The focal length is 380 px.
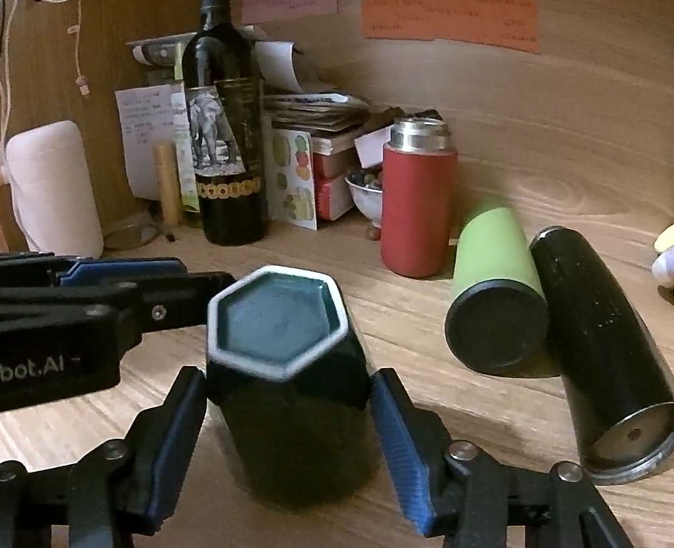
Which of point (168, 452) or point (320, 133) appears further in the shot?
point (320, 133)

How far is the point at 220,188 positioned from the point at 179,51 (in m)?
0.167

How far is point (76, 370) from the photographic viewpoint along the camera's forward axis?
0.205 ft

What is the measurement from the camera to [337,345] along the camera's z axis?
4.23 inches

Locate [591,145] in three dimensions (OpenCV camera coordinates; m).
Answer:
(0.285, -0.140, 0.330)

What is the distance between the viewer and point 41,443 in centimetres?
14.9

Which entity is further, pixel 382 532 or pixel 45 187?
pixel 45 187

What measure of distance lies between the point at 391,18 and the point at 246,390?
0.435 metres

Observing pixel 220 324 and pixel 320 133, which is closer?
pixel 220 324

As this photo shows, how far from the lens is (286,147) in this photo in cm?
37.8

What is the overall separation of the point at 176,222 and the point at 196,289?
337mm

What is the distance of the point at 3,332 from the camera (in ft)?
0.161

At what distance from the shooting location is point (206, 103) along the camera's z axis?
0.300 metres

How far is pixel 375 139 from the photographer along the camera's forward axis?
37.3 cm

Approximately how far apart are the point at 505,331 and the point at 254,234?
26.4 centimetres

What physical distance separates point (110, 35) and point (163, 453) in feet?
1.616

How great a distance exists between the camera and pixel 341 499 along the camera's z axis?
0.487 ft

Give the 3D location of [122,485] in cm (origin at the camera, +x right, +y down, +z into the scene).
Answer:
(-4.4, 4.5, 6.2)

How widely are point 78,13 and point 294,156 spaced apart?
322 millimetres

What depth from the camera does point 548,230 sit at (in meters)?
0.284

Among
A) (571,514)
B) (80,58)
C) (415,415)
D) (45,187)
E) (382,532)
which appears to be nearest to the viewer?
(571,514)

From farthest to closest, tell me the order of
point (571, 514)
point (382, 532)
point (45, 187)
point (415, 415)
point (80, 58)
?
point (80, 58) → point (45, 187) → point (382, 532) → point (415, 415) → point (571, 514)

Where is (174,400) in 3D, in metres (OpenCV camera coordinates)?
(-0.044, 0.035, 0.092)
